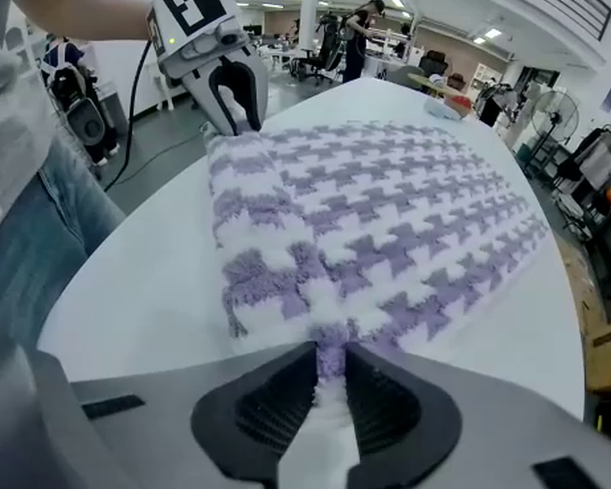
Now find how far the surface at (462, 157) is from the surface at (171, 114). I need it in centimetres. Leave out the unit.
405

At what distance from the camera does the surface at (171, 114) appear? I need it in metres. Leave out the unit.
2.72

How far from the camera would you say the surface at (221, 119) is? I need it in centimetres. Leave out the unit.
22

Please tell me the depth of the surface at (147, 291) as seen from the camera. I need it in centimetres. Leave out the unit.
15

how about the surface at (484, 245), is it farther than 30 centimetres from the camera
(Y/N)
N

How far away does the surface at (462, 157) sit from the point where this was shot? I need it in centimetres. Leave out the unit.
32

